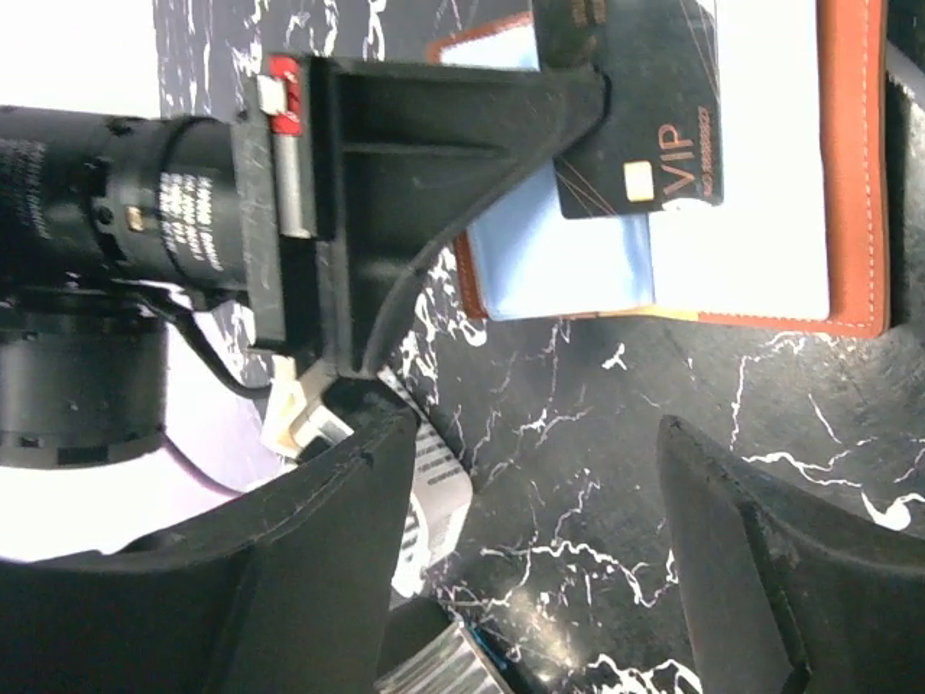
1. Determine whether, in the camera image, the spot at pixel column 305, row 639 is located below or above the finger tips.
below
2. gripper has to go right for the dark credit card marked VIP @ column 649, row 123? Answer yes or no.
yes
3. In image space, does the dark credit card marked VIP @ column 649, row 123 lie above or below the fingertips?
above
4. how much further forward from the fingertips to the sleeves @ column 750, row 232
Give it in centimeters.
about 5.9 cm
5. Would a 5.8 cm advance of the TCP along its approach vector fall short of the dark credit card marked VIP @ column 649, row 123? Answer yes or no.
yes
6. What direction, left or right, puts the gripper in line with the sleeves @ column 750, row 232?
right
